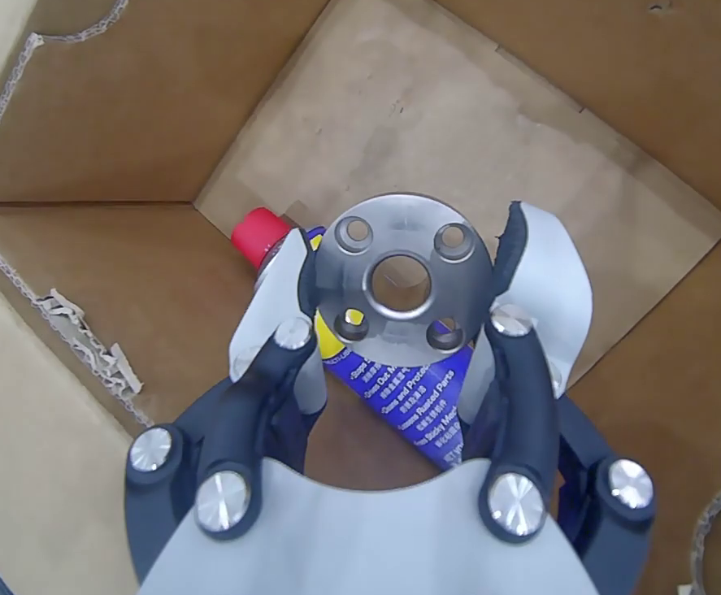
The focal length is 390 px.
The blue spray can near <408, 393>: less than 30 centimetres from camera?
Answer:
yes
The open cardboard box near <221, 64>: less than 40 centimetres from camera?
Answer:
yes
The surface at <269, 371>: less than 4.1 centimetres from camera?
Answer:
no
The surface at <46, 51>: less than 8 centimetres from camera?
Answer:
no
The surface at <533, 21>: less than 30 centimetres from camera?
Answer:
yes
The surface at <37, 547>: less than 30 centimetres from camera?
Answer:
yes
